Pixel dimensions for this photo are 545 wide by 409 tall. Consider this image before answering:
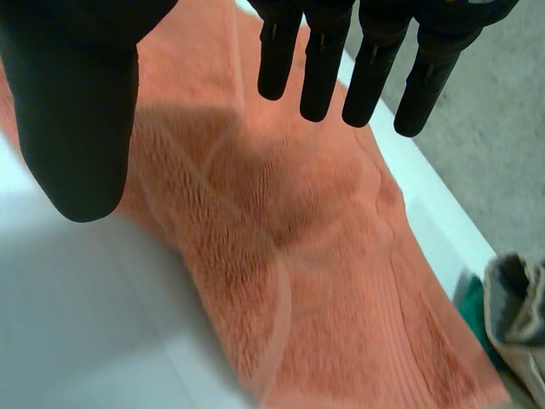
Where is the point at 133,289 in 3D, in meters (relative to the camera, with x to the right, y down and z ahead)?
(-0.063, 0.040, 0.154)

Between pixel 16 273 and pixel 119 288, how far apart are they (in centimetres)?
3.9

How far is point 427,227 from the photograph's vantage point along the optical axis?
385mm

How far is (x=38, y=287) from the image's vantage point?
13.3 cm

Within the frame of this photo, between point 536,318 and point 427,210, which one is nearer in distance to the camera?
point 536,318

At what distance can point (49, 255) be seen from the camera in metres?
0.140

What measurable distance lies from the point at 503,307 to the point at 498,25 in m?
0.422

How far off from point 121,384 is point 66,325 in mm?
32

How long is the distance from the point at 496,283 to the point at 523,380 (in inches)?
4.78

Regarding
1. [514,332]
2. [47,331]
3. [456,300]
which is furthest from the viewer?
[456,300]

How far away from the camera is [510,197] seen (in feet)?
1.651

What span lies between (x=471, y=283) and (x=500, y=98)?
31.3 centimetres

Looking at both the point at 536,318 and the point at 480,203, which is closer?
the point at 536,318

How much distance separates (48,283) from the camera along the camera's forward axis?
135 mm

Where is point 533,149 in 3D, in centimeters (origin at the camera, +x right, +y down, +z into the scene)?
(37.8, -7.5, 47.5)

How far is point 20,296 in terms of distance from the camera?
128 mm

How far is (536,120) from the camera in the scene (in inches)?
18.39

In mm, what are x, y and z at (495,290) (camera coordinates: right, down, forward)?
(188, 74, 277)

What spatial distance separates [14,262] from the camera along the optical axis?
0.436 feet

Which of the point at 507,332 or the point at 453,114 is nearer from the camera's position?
the point at 507,332

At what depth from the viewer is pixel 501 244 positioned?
0.523m

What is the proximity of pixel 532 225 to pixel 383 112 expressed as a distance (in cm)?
28.0

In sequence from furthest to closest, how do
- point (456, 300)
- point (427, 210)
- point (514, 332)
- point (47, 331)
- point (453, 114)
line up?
point (453, 114) > point (427, 210) > point (456, 300) > point (514, 332) > point (47, 331)
